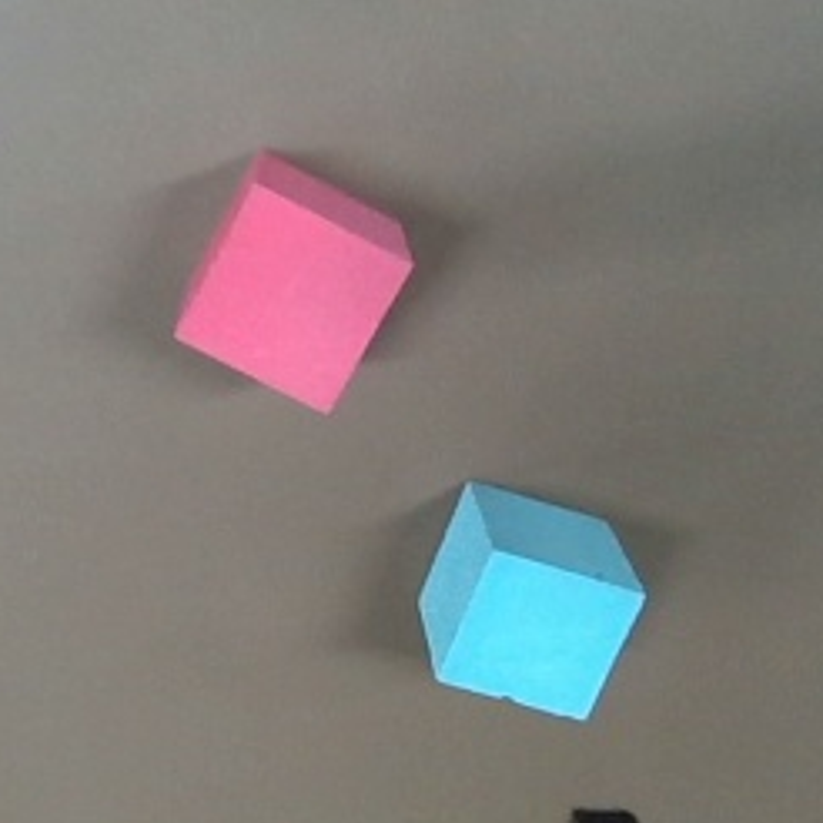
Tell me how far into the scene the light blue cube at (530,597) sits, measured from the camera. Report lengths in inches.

18.9 in

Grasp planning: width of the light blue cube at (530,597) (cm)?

7.9 cm

